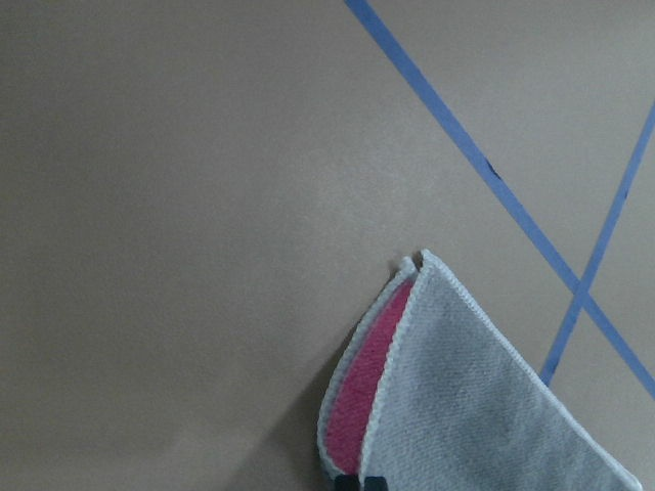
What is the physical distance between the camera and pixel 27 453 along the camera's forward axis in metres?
0.136

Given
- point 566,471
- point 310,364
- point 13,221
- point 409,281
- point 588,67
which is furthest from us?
point 588,67

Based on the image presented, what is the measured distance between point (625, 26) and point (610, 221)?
5.50 inches

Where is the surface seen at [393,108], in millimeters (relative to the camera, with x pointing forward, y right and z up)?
(213, 30, 62)

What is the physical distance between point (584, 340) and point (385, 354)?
0.146 metres

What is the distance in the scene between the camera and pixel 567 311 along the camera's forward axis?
0.875ft

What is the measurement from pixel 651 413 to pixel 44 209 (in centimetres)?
35.8

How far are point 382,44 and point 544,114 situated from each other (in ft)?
0.377

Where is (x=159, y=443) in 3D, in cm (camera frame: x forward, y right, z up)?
(15.5, -5.5, -6.4)

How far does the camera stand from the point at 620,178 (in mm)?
305

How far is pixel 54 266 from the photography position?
14.3cm

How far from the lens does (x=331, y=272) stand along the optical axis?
191mm

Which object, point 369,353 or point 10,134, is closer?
point 10,134

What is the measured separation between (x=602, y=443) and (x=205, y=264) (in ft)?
0.836

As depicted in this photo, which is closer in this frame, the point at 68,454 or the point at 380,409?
the point at 68,454

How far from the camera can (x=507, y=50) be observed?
0.255 metres

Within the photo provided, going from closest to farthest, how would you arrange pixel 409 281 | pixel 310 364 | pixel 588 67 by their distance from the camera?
pixel 310 364 → pixel 409 281 → pixel 588 67

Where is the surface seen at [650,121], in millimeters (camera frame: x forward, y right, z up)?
(330, 226, 88)

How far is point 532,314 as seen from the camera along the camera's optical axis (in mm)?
251

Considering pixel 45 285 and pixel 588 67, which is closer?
pixel 45 285

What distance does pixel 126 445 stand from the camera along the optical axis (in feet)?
0.491

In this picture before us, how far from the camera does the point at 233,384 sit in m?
0.168

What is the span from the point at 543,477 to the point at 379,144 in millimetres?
189
